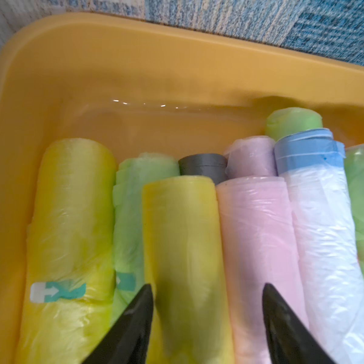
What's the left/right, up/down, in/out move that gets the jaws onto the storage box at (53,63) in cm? You'd move 10.0 cm to the left, 9.0 cm up and 8.5 cm forward.
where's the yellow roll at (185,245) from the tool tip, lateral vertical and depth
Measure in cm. 1.1 cm to the left, 1.8 cm up and 0.9 cm forward.
